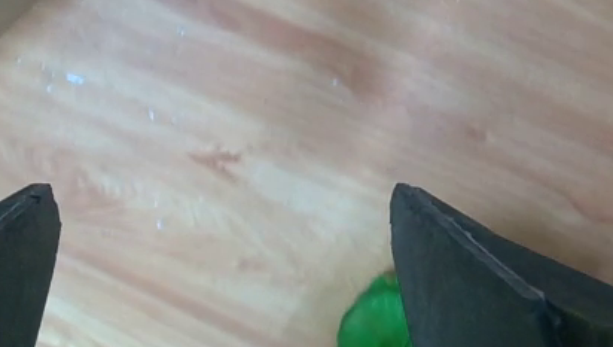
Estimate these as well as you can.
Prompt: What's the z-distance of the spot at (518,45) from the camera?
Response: roughly 26.8 centimetres

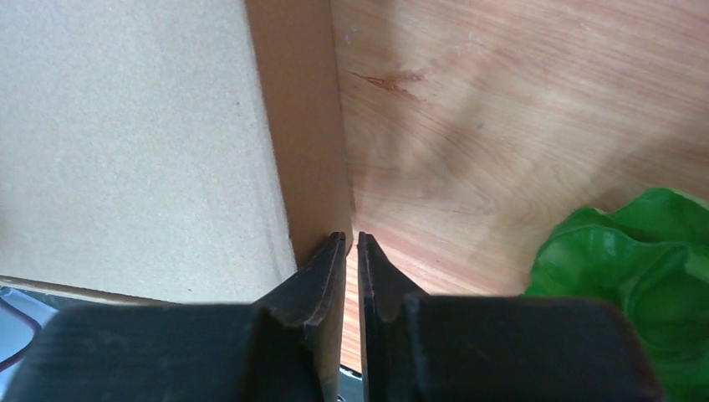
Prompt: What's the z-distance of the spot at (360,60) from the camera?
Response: roughly 14.5 centimetres

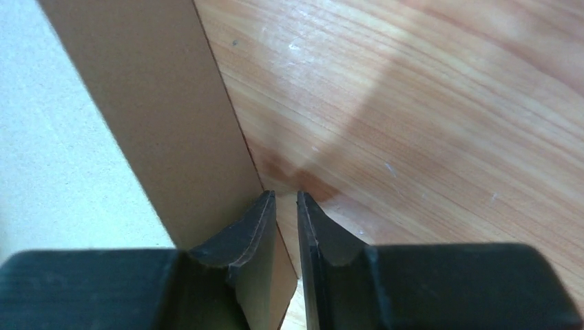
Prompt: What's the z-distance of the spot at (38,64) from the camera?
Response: roughly 8.2 centimetres

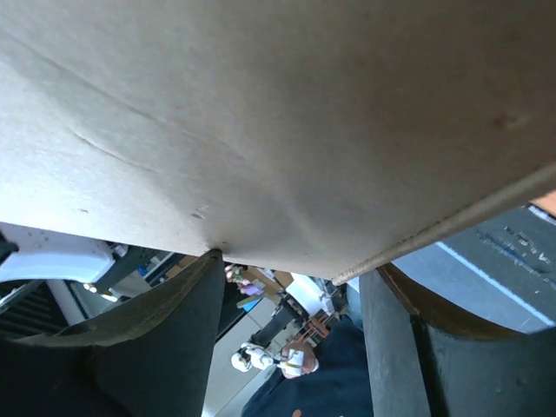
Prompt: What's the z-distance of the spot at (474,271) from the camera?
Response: roughly 34.7 centimetres

